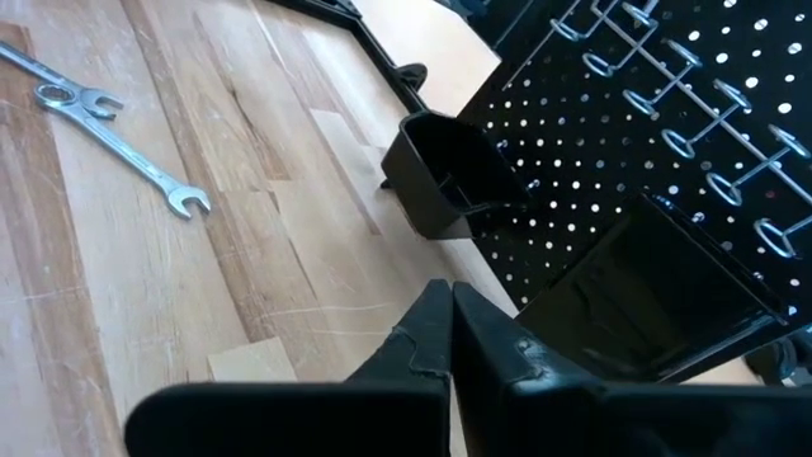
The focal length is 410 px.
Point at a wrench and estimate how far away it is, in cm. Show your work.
Pixel: (57, 99)
Opposite edges: (41, 83), (186, 200)
Apparent size = √((186 - 41)² + (200 - 83)²) = 186 px
Actual size ≈ 12.1 cm
Depth = focal length × actual size / apparent size = 410 × 12.1 / 186 = 26.7 cm
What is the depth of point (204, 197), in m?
0.288
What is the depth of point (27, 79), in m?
0.267
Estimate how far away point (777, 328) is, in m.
0.204
